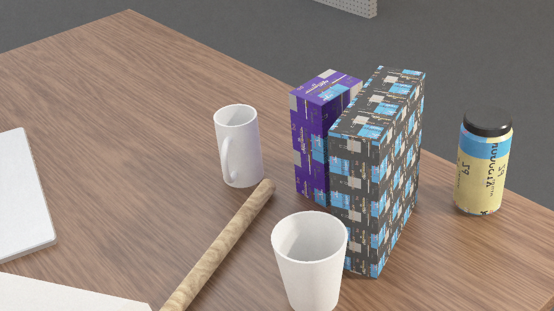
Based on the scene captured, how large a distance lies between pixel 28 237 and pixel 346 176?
47.9 cm

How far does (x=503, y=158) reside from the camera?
79.8 centimetres

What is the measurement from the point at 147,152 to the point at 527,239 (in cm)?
61.8

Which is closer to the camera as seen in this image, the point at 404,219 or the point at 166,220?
the point at 404,219

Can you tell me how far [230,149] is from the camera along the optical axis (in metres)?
0.911

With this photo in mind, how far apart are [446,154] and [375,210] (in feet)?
4.989

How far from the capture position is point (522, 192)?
6.402 feet

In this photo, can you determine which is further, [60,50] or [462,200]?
[60,50]

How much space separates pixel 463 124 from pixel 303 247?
0.267m

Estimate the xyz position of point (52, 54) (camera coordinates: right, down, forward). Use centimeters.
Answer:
(-52.2, -23.6, 142.4)

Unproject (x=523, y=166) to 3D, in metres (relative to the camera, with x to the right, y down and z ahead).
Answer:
(0.829, 0.038, 2.057)

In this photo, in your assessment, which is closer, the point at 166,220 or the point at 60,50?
the point at 166,220

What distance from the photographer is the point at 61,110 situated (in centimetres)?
120.0

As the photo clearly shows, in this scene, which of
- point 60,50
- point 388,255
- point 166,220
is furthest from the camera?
point 60,50

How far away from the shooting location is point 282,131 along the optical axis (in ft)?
3.520

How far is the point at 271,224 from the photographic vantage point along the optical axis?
34.47 inches

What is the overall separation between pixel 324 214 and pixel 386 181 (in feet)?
0.271

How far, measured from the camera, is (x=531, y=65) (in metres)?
2.622

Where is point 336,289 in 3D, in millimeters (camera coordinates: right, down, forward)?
(69, 158, 718)

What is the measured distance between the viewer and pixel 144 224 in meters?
0.899

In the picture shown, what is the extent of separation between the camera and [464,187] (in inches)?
32.88

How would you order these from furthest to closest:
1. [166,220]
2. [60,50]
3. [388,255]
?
[60,50] → [166,220] → [388,255]

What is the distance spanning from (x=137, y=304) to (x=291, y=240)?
439mm
